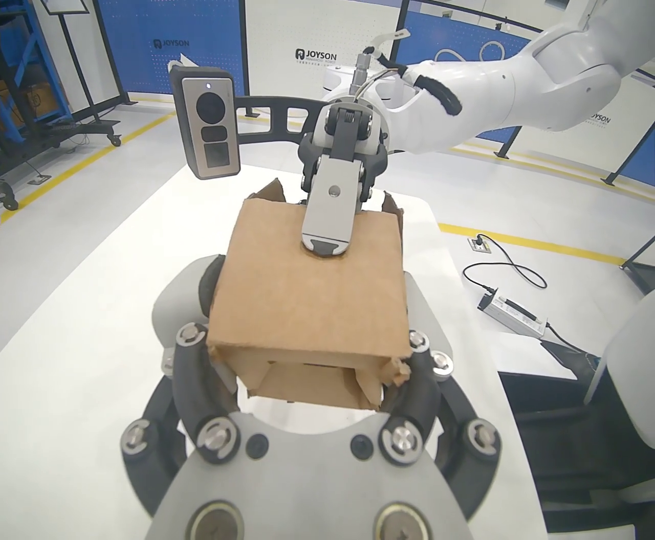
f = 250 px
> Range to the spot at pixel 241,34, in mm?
2143 mm.
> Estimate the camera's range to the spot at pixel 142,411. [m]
0.230 m.
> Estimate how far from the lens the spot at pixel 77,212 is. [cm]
132.8 cm.
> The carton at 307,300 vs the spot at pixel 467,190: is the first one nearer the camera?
Yep.
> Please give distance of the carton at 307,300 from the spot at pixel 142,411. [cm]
25.0 cm.
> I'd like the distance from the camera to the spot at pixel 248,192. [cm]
51.7 cm.
